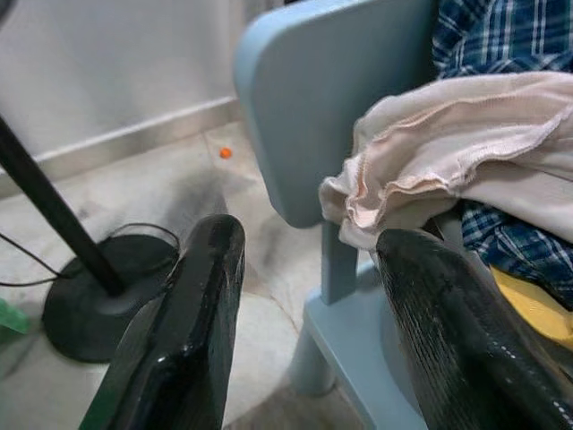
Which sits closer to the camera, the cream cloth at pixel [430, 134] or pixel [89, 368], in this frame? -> the cream cloth at pixel [430, 134]
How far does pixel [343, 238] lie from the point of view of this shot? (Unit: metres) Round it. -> 0.22 m
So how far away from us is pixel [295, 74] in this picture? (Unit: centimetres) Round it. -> 25 cm
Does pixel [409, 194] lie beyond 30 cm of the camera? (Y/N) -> N
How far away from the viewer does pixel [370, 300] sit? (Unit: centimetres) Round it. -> 49 cm
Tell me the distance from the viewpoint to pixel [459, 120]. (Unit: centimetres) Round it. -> 19 cm
